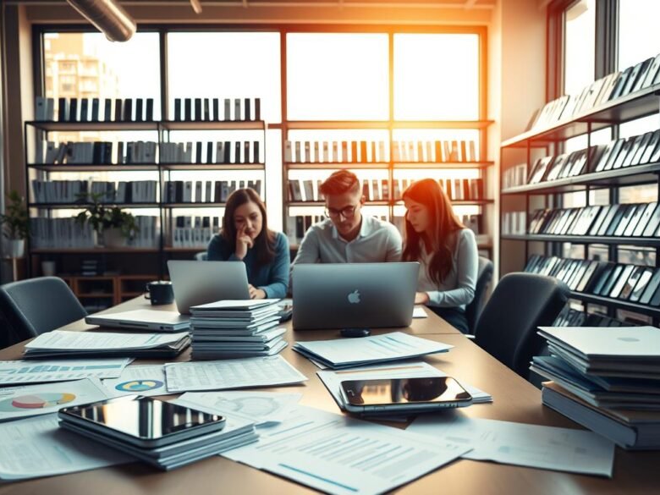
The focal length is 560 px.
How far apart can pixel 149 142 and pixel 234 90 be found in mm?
940

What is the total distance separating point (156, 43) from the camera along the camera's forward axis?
5167 mm

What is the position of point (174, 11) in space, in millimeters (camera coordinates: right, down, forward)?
(-1392, -2118, 5008)

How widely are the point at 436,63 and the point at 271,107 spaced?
1.59 metres

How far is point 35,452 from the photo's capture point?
747mm

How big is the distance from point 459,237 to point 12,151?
169 inches

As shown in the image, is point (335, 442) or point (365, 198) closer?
point (335, 442)

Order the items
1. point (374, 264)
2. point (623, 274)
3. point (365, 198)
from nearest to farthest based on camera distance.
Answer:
point (374, 264), point (623, 274), point (365, 198)

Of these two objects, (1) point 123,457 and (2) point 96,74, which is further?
(2) point 96,74

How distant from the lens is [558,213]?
3.74 metres

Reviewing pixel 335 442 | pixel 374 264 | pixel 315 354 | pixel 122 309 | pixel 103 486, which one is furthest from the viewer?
pixel 122 309

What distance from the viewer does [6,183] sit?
16.3 feet

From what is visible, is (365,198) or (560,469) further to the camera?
(365,198)

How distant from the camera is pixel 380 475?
682 millimetres

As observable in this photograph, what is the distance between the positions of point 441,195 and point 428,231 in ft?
0.57

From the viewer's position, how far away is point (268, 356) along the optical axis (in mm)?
1310

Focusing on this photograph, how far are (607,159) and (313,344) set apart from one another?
245cm

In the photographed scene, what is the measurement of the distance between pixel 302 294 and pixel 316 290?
4 centimetres

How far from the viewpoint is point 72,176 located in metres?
5.27

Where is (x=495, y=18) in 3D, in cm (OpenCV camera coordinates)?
(145, -201, 486)

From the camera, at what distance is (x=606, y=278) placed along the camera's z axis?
3096 millimetres

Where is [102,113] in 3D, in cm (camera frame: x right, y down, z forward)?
(-201, -118, 494)

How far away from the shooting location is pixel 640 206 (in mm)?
2859
